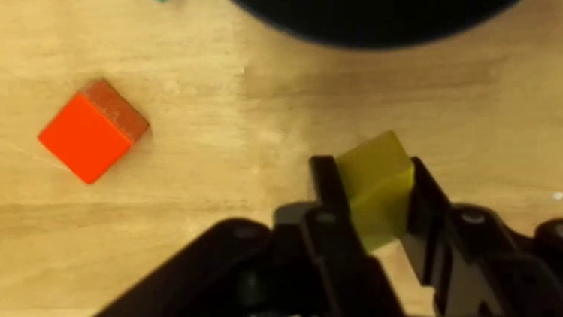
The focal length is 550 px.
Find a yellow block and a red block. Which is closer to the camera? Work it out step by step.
Yellow block: pixel (374, 166), depth ≈ 15.6 cm
Red block: pixel (97, 126), depth ≈ 27.4 cm
Depths: 15.6 < 27.4
Closer: yellow block
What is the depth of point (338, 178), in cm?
15.1
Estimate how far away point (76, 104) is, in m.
0.271
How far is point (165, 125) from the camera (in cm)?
30.0
